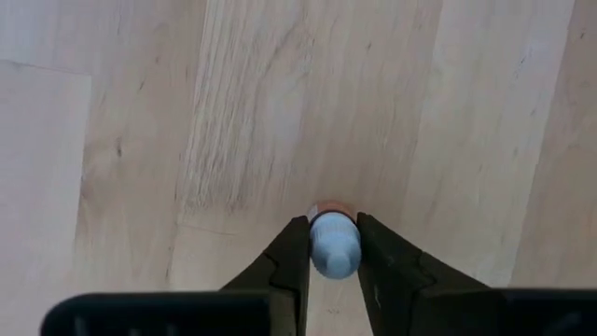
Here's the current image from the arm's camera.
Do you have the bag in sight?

no

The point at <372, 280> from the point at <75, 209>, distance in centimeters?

13.9 cm

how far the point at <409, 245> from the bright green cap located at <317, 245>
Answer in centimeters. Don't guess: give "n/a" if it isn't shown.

n/a

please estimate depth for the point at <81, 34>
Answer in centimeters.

13.4 cm

